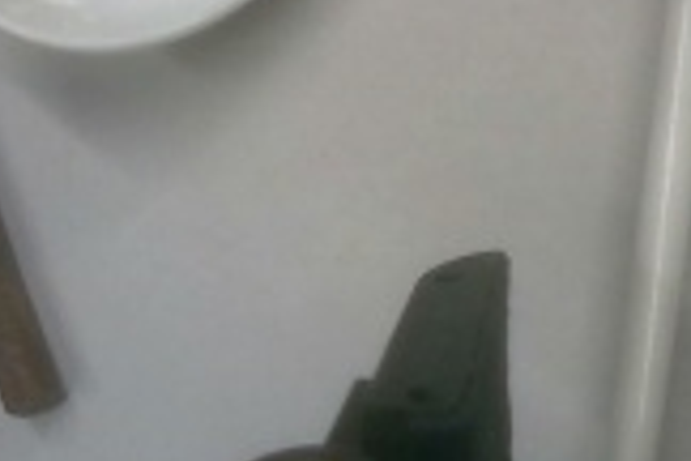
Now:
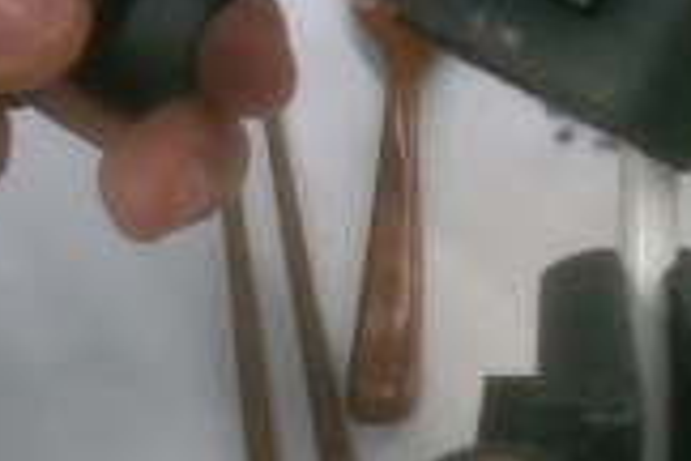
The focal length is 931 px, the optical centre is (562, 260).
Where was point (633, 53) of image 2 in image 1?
moved
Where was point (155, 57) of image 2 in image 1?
out of view
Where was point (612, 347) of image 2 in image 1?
on the gripper
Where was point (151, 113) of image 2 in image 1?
out of view
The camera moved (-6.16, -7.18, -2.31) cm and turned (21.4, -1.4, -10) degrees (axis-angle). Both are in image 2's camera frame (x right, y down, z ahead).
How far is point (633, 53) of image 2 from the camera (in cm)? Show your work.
In image 1: it moved, so can't triangulate
Depth by eye ≈ 9.3 cm
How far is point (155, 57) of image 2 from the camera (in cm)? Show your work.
In image 1: out of view, so can't triangulate
Depth by eye ≈ 12.9 cm
